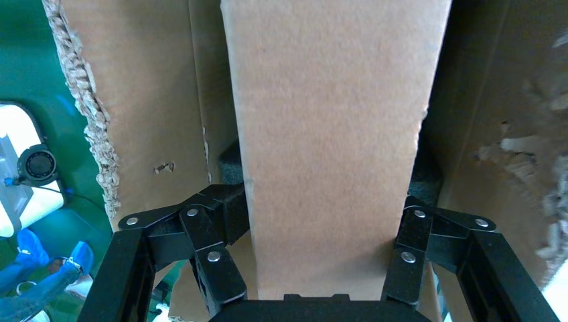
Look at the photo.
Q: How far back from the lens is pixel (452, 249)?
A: about 114mm
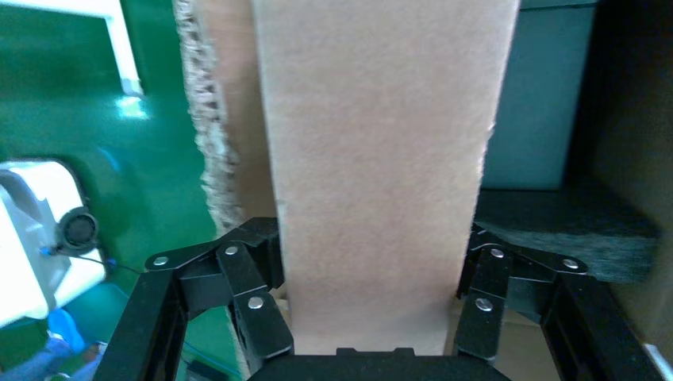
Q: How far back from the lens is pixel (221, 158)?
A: about 196mm
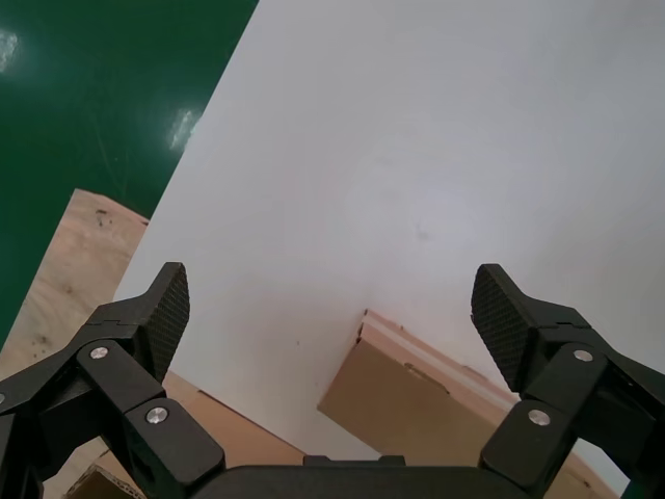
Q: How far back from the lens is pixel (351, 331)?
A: about 462mm
